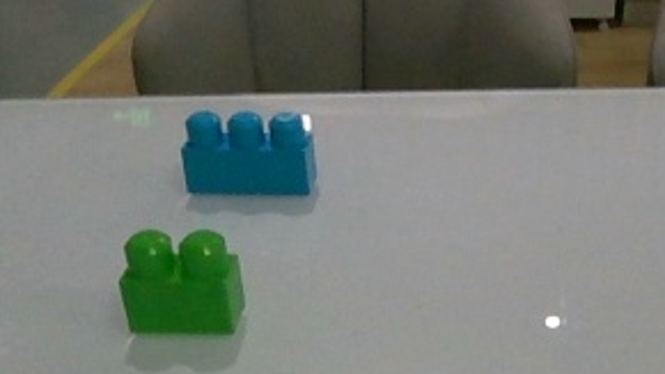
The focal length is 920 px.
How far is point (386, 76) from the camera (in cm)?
107.5
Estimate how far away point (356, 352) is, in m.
0.534
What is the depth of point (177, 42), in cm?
99.1
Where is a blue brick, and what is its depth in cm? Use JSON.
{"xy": [239, 157], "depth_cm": 68.7}
